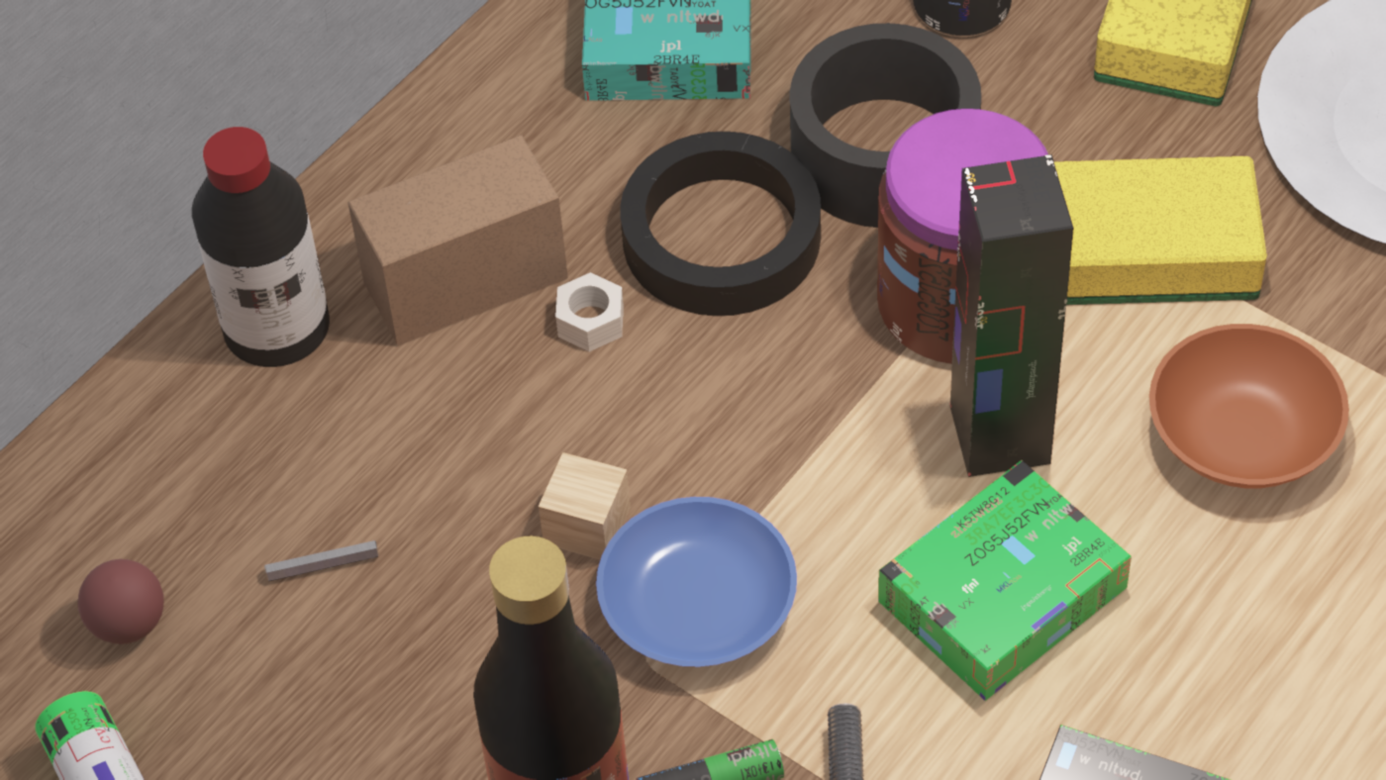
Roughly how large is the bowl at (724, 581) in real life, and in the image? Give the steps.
True size ≈ 9.3 cm
Endpoints: (597, 581), (796, 581)
Apparent size = 796 - 597 = 199 px
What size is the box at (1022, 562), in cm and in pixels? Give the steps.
True size ≈ 9.7 cm
Endpoints: (923, 642), (1084, 514)
Apparent size = √((1084 - 923)² + (642 - 514)²) = 206 px
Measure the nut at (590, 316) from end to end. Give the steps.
True size ≈ 4.0 cm
Endpoints: (590, 273), (590, 350)
Apparent size = 350 - 273 = 77 px
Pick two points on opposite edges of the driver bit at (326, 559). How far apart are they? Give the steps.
True size ≈ 5.4 cm
Endpoints: (266, 573), (377, 548)
Apparent size = √((377 - 266)² + (573 - 548)²) = 114 px
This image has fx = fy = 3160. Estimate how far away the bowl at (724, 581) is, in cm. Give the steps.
Depth = focal length · true size / apparent size = 3160 · 9.3 / 199 = 147.7 cm
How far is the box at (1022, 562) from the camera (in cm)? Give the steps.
Depth = focal length · true size / apparent size = 3160 · 9.7 / 206 = 148.8 cm
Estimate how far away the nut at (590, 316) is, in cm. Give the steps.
Depth = focal length · true size / apparent size = 3160 · 4.0 / 77 = 164.2 cm
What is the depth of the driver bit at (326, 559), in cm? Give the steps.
Depth = focal length · true size / apparent size = 3160 · 5.4 / 114 = 149.7 cm
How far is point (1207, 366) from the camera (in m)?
1.541
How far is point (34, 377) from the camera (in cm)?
273.3
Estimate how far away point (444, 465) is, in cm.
154.0
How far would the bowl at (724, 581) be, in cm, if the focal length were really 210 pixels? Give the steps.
Depth = focal length · true size / apparent size = 210 · 9.3 / 199 = 9.8 cm
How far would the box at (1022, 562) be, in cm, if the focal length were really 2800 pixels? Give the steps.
Depth = focal length · true size / apparent size = 2800 · 9.7 / 206 = 131.8 cm
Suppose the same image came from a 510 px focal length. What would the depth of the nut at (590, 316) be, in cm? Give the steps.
Depth = focal length · true size / apparent size = 510 · 4.0 / 77 = 26.5 cm
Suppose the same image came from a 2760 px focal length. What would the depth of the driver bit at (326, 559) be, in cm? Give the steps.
Depth = focal length · true size / apparent size = 2760 · 5.4 / 114 = 130.7 cm
